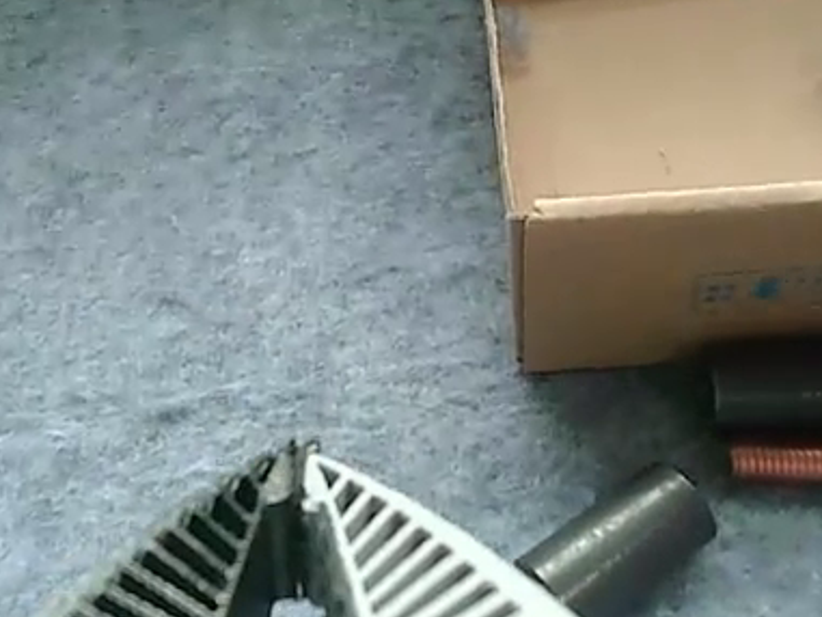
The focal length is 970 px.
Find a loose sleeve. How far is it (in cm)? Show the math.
Position in the image: (613, 542)
Opposite edges: (594, 508), (652, 588)
Size in the image = √((652 − 594)² + (588 − 508)²) = 99 px
Real size ≈ 1.7 cm
Depth = focal length × real size ÷ size in the image = 970 × 1.7 ÷ 99 = 16.7 cm
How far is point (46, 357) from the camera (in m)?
0.244
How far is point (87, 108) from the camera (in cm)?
29.9
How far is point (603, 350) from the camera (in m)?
0.206
